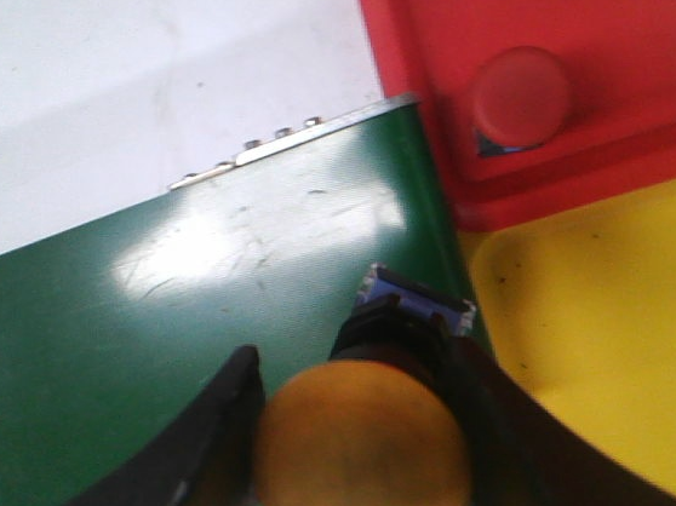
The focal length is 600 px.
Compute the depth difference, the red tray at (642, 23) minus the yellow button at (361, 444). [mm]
193
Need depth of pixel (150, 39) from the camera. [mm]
324
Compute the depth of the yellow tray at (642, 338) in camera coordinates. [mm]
298
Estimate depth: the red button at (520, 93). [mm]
220
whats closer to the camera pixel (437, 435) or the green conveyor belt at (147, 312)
pixel (437, 435)
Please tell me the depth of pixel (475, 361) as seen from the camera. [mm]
101
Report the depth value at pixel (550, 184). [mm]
269
